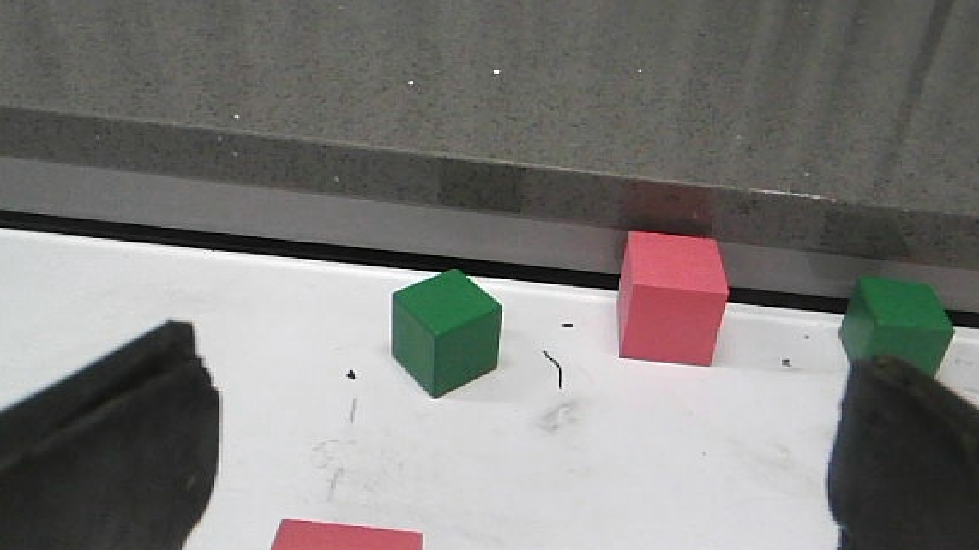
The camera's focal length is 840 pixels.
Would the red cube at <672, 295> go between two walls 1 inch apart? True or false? False
